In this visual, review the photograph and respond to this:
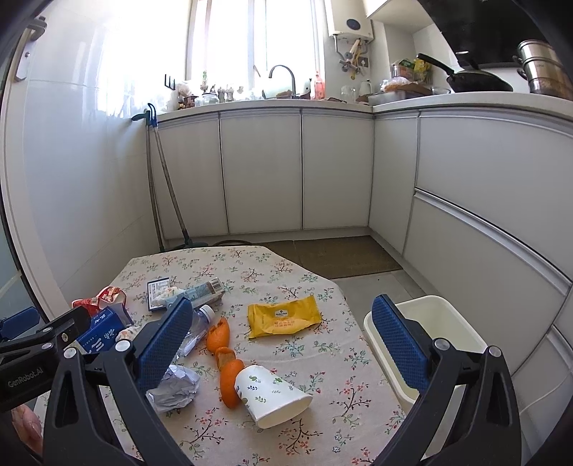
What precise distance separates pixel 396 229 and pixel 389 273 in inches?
8.39

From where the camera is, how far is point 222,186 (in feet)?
3.59

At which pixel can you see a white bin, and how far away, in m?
[433, 330], 0.404 m

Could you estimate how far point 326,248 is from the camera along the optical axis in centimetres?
121.2

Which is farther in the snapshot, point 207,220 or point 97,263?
point 207,220

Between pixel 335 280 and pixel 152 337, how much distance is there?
36.71 inches

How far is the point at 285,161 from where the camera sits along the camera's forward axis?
107.6cm

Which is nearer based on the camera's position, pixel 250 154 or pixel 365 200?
pixel 250 154

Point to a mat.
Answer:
(333,256)

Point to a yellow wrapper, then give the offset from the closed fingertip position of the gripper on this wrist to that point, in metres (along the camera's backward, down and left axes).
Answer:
(284, 316), offset (-0.263, 0.111, -0.002)

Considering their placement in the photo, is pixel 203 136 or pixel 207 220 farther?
pixel 207 220

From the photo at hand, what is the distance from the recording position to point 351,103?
3.130 ft

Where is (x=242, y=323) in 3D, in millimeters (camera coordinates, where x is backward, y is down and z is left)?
(-387, 162, 74)

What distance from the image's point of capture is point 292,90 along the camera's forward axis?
1.26 metres

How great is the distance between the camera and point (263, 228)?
48.09 inches

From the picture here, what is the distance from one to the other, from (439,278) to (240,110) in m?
1.14

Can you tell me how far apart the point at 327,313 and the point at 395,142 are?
2.835 feet

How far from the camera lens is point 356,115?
1.00 meters

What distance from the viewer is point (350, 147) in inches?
42.11

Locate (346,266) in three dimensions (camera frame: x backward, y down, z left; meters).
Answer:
(-1.034, 0.143, -0.308)

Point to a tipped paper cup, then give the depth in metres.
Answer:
[272,398], 0.205 metres
